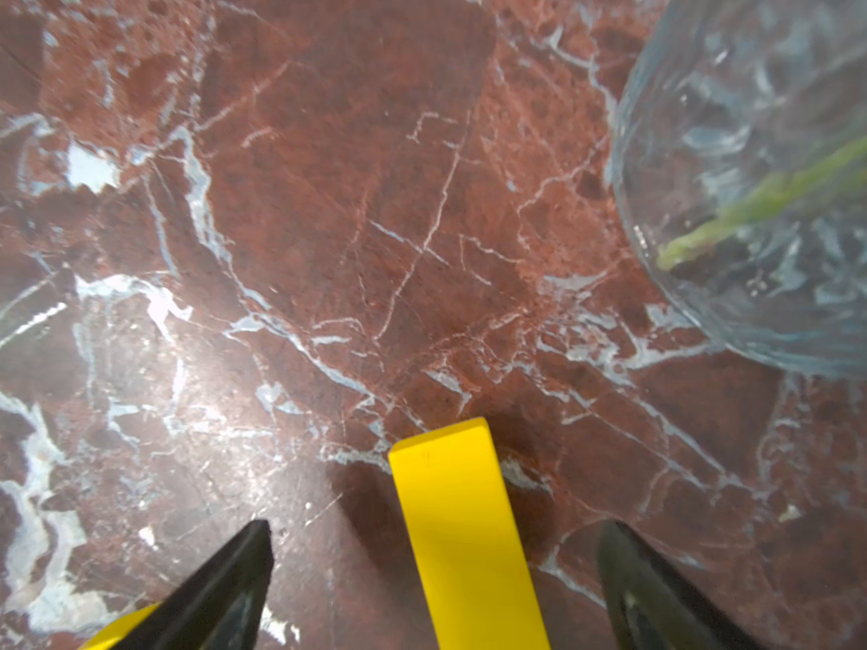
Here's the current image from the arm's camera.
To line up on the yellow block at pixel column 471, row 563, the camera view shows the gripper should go down.
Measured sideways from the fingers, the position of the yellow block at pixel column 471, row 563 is 1 cm to the right.
